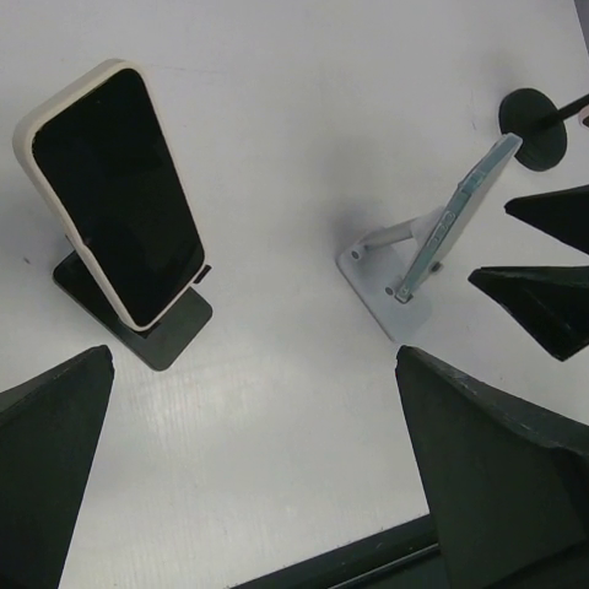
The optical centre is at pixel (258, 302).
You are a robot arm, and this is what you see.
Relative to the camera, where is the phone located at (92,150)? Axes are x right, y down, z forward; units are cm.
[-7.8, -7.1, 22.6]
